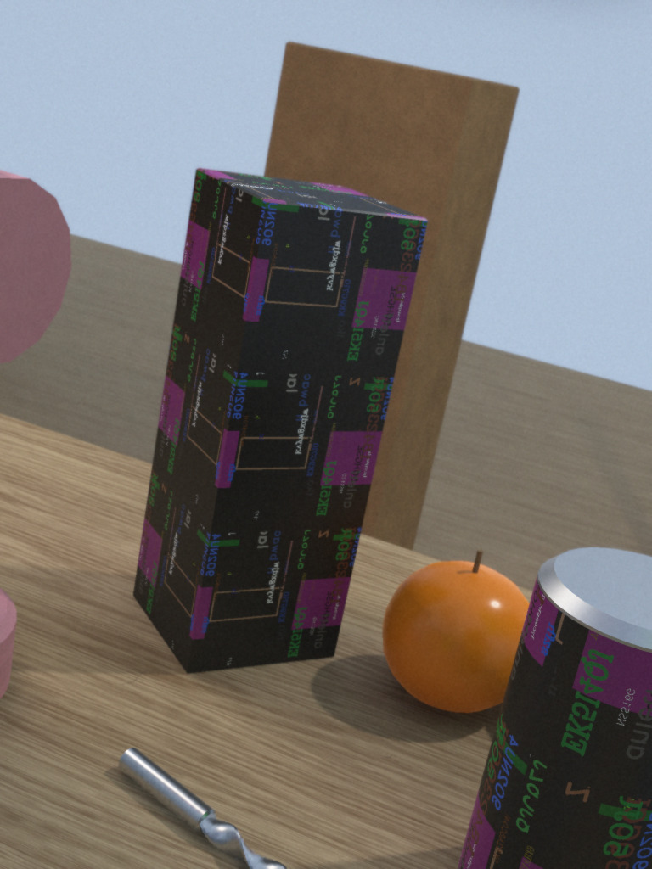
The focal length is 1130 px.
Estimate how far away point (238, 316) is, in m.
0.439
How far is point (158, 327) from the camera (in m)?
4.331
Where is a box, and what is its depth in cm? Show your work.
Pixel: (272, 416)
Opposite edges: (242, 666), (313, 183)
Size in the image = sqrt((313 - 242)**2 + (666 - 183)**2) = 488 px
Physical size ~ 21.2 cm
Depth = focal length * physical size / size in the image = 1130 * 21.2 / 488 = 49.1 cm
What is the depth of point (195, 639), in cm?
47.8
